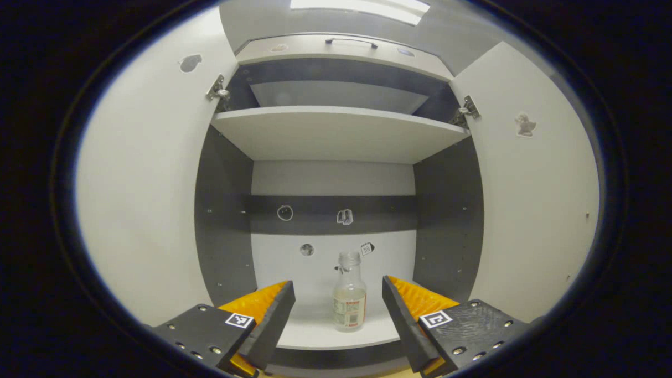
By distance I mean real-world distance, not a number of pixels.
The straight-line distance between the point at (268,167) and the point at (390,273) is 54.0 cm.
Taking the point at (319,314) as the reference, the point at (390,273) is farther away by 15.2 cm.
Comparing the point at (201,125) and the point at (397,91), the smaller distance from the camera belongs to the point at (201,125).
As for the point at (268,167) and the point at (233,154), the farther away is the point at (268,167).
